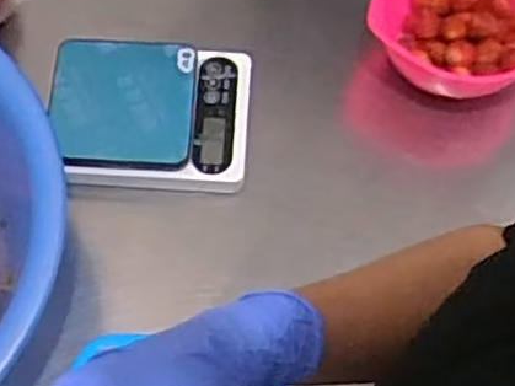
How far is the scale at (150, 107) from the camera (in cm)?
72.6
